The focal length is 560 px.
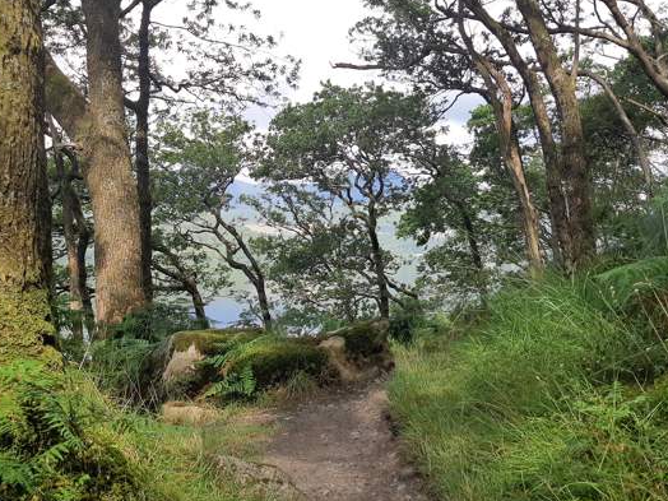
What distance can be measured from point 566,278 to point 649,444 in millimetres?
2410

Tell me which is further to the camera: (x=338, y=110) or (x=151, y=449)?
(x=338, y=110)

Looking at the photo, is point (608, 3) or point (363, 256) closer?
point (608, 3)

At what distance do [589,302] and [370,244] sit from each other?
1864 cm

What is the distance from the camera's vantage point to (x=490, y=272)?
6054 millimetres

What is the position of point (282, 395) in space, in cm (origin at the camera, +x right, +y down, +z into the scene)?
(-57, 160, 611)

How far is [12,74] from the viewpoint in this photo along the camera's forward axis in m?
2.58

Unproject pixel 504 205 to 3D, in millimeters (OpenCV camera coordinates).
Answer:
(6030, -1579, 20240)

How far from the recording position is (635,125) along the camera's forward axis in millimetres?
19374

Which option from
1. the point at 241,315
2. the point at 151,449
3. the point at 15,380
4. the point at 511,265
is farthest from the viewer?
the point at 241,315

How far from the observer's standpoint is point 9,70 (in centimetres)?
257

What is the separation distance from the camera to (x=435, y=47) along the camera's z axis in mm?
13699

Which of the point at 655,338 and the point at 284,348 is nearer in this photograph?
the point at 655,338

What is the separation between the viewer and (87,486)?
6.99ft

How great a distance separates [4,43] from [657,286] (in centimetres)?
366

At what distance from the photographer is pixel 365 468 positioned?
13.2ft

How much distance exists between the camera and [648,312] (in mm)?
3454

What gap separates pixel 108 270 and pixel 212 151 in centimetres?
1340

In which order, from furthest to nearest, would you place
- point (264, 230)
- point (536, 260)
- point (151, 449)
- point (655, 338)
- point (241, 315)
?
point (264, 230)
point (241, 315)
point (536, 260)
point (655, 338)
point (151, 449)

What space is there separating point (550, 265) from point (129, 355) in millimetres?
4630

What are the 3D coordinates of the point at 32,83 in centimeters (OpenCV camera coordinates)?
(-147, -82, 268)

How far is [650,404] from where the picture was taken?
8.88 ft

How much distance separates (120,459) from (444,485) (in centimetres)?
172
